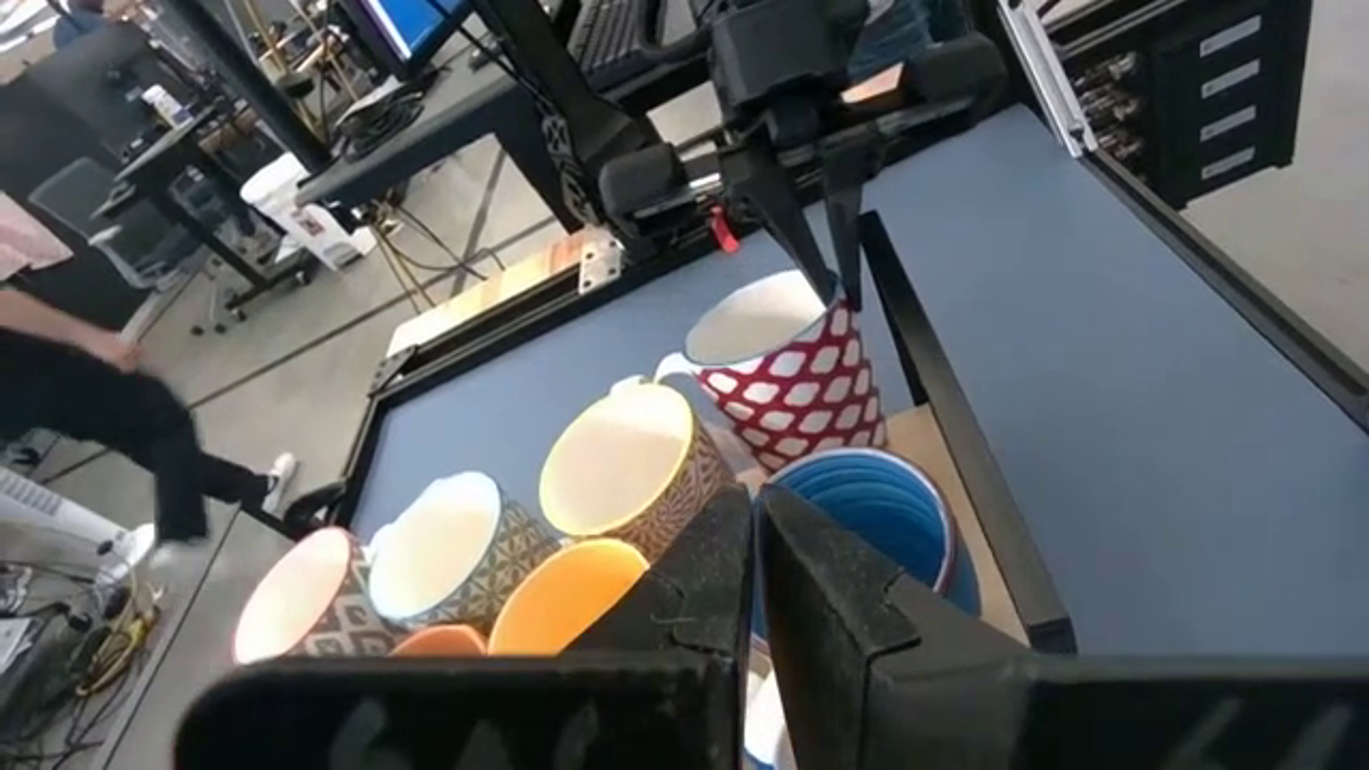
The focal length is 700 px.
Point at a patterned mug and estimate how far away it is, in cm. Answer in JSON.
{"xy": [777, 362], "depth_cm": 32.4}
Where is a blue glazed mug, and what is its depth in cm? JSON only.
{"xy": [871, 490], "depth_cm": 27.2}
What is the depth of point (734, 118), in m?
0.326
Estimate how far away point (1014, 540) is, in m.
0.185
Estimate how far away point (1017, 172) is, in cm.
54.5
